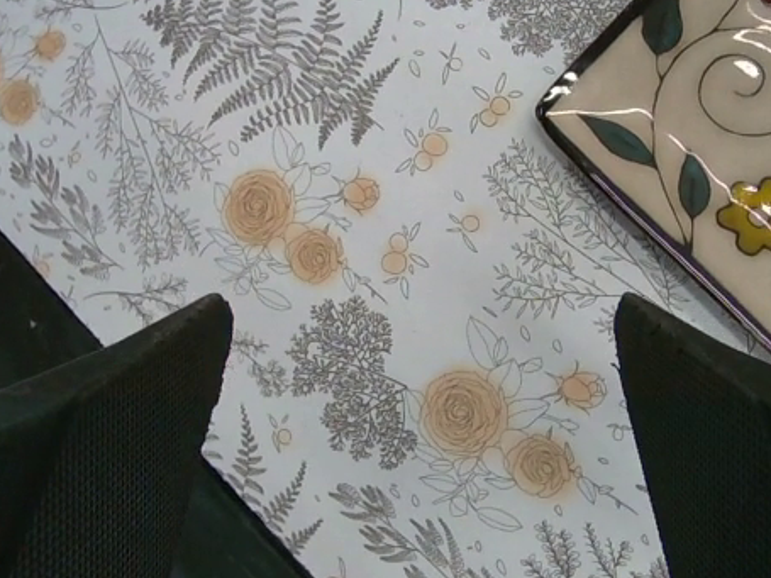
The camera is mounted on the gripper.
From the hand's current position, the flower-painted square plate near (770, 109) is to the right.
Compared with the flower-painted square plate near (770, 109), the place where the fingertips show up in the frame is lower.
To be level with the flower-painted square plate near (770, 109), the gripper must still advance 14 cm.
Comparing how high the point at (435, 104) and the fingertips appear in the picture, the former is higher.
